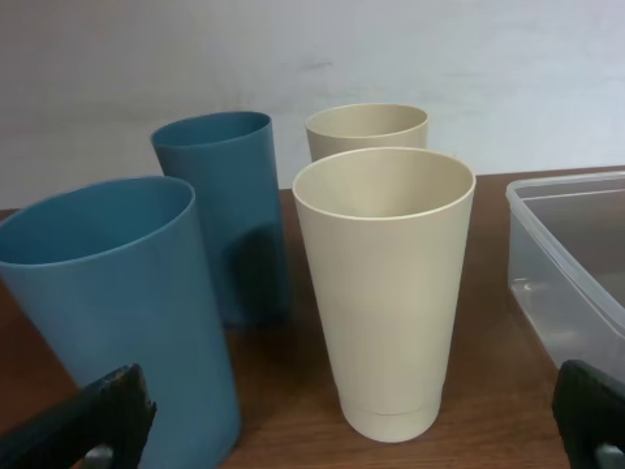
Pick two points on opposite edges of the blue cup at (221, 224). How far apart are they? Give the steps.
Physical span ≈ 18.1 cm
Edge pixels: (209, 115), (232, 325)
Apparent span = √((232 − 209)² + (325 − 115)²) = 211 px
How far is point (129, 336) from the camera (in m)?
0.186
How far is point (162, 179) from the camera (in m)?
0.231
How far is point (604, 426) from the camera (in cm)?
7.7
